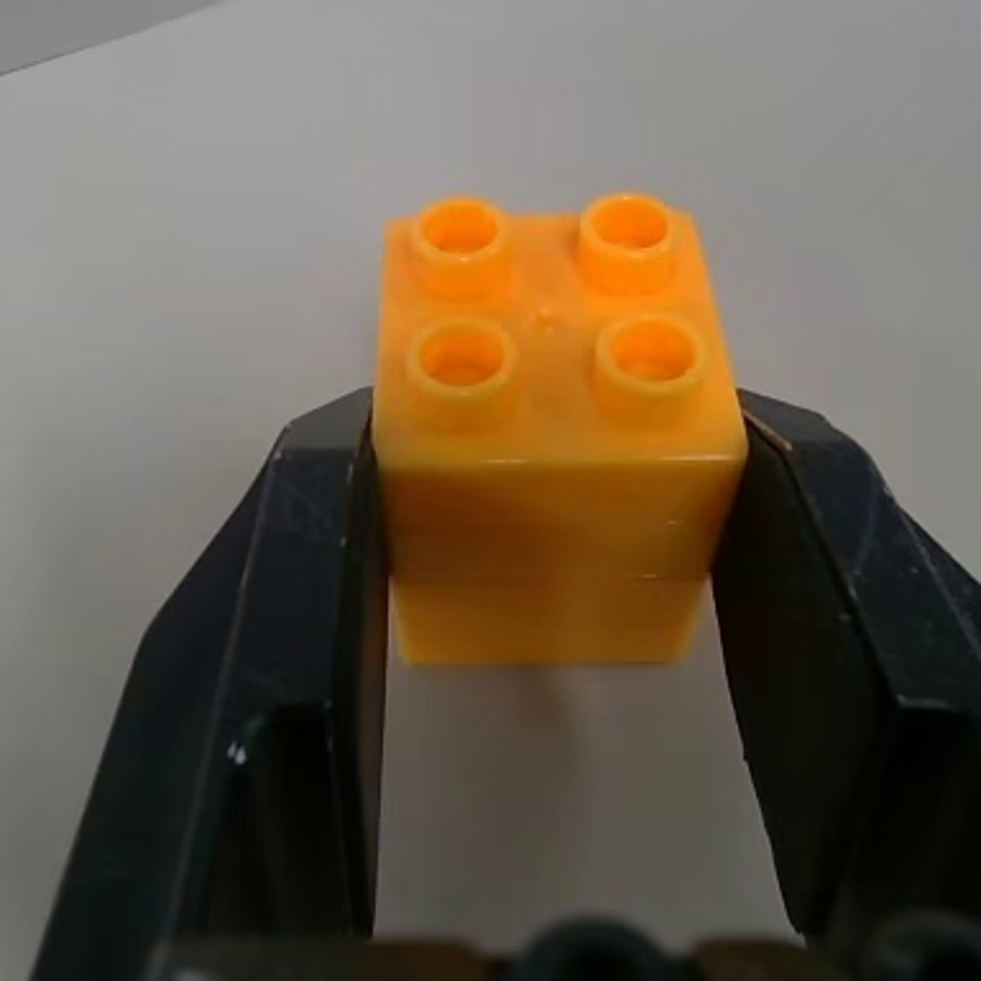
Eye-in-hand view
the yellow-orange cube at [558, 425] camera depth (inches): 3.3
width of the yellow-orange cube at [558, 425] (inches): 1.2
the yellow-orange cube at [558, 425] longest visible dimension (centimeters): 4.3
